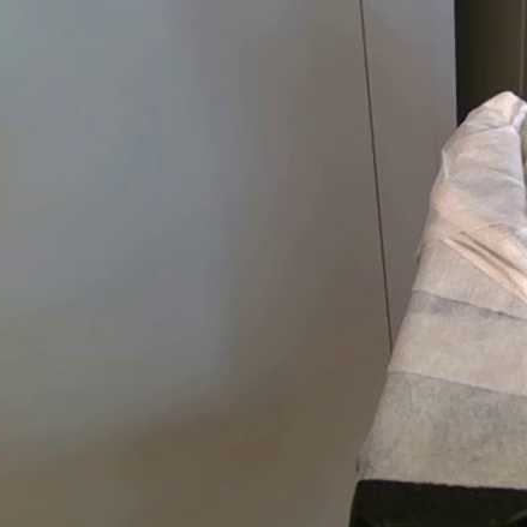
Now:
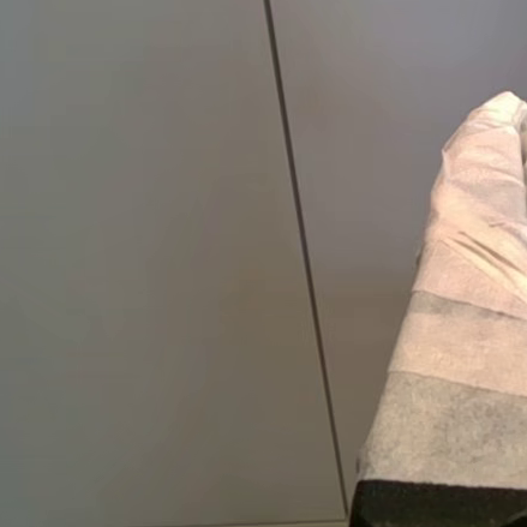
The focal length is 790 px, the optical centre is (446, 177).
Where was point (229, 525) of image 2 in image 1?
out of view
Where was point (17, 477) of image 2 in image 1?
out of view
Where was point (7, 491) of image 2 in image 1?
out of view
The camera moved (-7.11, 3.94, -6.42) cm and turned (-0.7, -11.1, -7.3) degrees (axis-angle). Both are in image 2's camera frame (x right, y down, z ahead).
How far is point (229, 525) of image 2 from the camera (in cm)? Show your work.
Same point in image 1: out of view, so can't triangulate
Depth by eye ≈ 84.5 cm
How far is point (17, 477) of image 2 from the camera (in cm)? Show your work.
Same point in image 1: out of view, so can't triangulate
Depth by eye ≈ 78.9 cm
